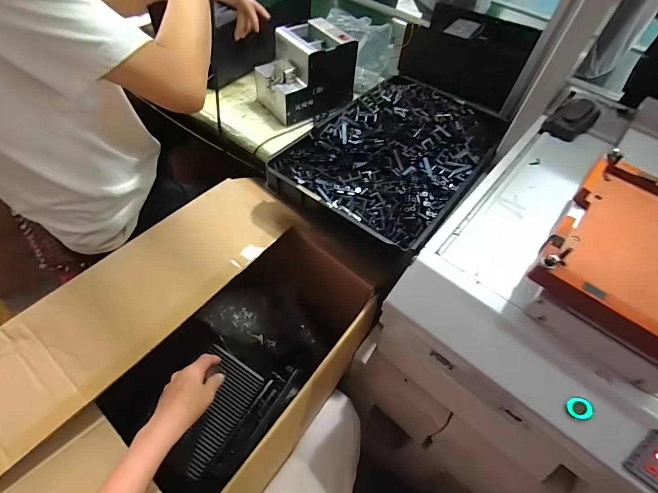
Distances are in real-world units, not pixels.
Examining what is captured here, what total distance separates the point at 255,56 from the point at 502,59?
58.3cm

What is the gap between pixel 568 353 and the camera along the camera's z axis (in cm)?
32.2

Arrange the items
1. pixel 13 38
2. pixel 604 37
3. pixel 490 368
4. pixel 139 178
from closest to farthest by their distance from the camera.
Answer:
pixel 490 368 < pixel 13 38 < pixel 139 178 < pixel 604 37

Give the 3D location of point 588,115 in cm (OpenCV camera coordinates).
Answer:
(39.9, -20.1, 53.0)

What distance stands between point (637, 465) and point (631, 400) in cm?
5.3

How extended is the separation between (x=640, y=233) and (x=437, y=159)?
0.34 meters

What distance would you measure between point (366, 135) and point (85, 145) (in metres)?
0.54

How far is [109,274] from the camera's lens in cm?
52.6

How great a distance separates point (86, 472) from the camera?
1.556ft

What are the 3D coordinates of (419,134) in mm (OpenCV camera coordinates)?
(169, -209, 644)

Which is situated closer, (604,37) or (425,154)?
(425,154)

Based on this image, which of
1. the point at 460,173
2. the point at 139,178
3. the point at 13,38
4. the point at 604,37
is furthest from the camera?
the point at 604,37

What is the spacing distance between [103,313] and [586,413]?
1.957 ft

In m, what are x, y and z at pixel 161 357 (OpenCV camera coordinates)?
(-0.349, 0.232, 0.718)

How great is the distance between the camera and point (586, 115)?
528mm

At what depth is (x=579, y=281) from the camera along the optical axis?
291mm

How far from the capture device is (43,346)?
48.9 cm

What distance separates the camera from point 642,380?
0.30 m

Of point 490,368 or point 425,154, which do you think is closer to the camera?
point 490,368

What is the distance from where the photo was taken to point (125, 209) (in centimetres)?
76.3

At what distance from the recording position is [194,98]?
0.57 m

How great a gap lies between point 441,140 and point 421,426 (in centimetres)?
55.3

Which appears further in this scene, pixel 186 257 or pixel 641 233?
pixel 186 257
